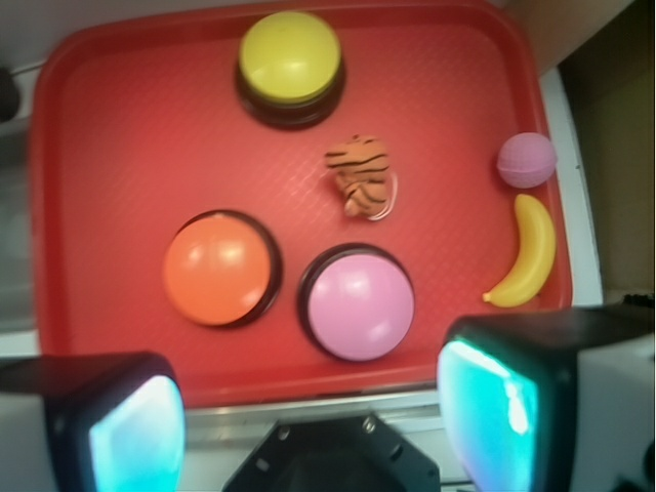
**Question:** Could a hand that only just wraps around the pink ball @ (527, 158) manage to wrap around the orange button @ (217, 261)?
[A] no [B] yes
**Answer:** A

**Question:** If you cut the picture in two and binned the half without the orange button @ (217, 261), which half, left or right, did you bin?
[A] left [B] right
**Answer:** B

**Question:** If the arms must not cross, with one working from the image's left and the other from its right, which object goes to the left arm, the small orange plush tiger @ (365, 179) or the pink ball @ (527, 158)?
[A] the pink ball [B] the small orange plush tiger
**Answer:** B

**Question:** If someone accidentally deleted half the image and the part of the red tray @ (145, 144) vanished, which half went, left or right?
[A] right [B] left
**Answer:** B

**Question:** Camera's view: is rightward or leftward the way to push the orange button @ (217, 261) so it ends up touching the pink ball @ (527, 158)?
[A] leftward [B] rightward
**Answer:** B

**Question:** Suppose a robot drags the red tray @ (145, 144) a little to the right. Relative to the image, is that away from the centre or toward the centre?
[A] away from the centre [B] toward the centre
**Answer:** B

